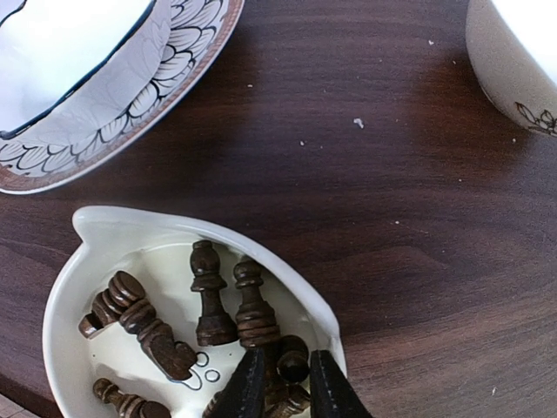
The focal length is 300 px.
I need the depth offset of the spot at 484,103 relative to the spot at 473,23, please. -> 3.5 centimeters
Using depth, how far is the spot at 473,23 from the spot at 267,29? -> 12.0 centimeters
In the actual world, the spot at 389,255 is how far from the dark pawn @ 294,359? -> 6.7 centimeters
